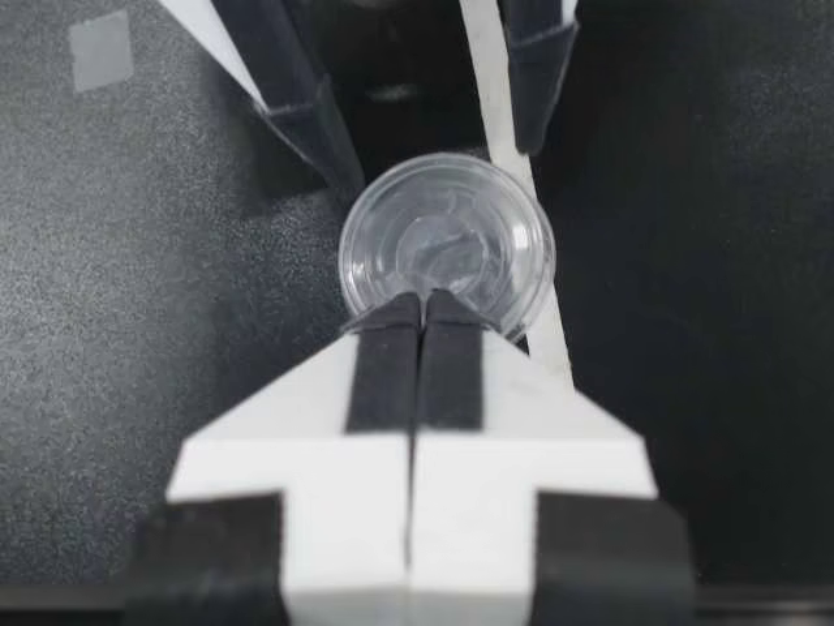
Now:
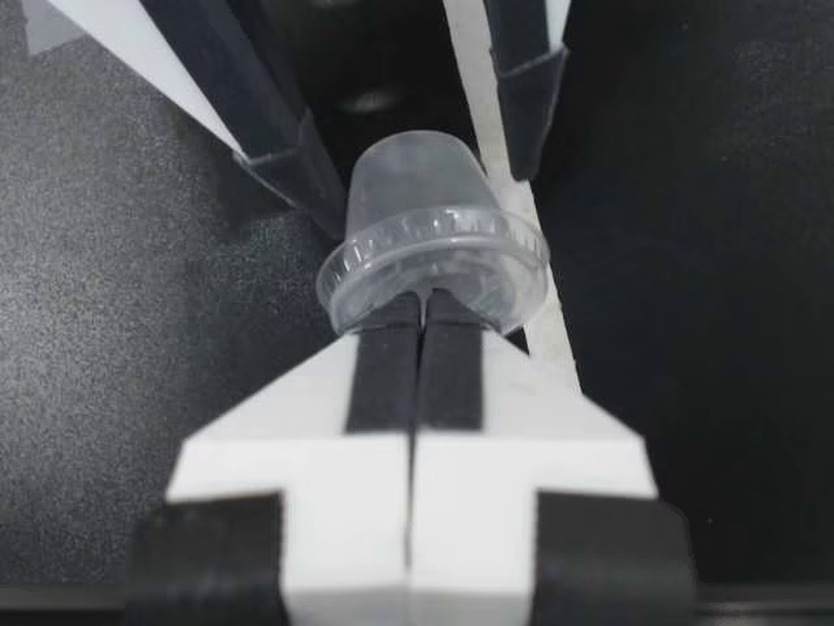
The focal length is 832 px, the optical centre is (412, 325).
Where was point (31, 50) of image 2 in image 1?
[77, 87]
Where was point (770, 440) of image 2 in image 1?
[757, 501]
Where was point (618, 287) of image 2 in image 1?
[623, 351]
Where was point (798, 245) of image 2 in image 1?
[790, 323]
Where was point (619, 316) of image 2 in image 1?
[623, 378]
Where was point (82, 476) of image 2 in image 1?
[104, 498]
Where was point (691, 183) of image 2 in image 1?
[695, 258]
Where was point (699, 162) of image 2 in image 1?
[703, 240]
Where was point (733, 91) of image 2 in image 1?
[737, 177]
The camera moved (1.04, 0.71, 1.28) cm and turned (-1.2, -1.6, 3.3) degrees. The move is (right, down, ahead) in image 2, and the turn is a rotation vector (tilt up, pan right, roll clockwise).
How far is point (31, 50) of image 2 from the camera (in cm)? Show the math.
Match in image 1: (77, 87)
Lens distortion: small
With the camera's turn undone = (77, 87) rotated by (1.2, 1.6, -3.3) degrees = (88, 90)
Disparity in x = 88 - 31 = 57 px
Pixels from centre = 88 - 412 = -324 px
Depth = (focal length * move right - pixels from centre * move ahead) / disparity = (832 * 1.04 - (-324) * 1.28) / 57 = (865.28 - (-414.72)) / 57 = 1280 / 57 = 22.5 cm
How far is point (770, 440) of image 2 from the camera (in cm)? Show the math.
Match in image 1: (757, 501)
Lens distortion: small
With the camera's turn undone = (757, 501) rotated by (1.2, 1.6, -3.3) degrees = (792, 464)
Disparity in y = 464 - 440 = 24 px
Pixels from centre = 464 - 325 = 139 px
Depth = (focal length * move down - pixels from centre * move ahead) / disparity = (832 * 0.71 - 139 * 1.28) / 24 = (590.72 - 177.92) / 24 = 412.8 / 24 = 17.2 cm
